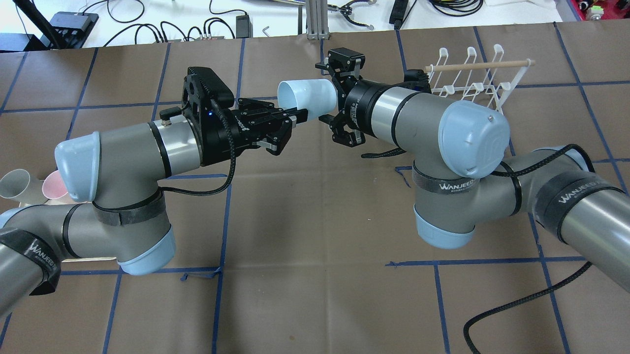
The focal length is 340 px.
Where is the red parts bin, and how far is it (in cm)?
(612, 9), 114.2 cm
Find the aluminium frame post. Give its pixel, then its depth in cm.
(316, 21), 100.6 cm
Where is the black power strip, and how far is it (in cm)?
(398, 10), 119.2 cm
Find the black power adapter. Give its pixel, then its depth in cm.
(243, 27), 120.5 cm
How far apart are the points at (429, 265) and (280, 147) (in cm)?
48.1
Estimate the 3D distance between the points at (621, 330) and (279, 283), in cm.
71.4
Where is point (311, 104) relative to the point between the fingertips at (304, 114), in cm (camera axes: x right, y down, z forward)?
1.1, -1.6, 0.1
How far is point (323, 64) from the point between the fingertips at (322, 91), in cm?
5.3
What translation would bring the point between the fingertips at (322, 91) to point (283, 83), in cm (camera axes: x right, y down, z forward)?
-6.6, -0.9, -1.9
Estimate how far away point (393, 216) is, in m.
0.824
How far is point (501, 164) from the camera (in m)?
0.435
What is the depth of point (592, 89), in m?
0.944
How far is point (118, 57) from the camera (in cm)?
109.0
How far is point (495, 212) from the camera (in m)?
0.428
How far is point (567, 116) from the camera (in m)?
0.912
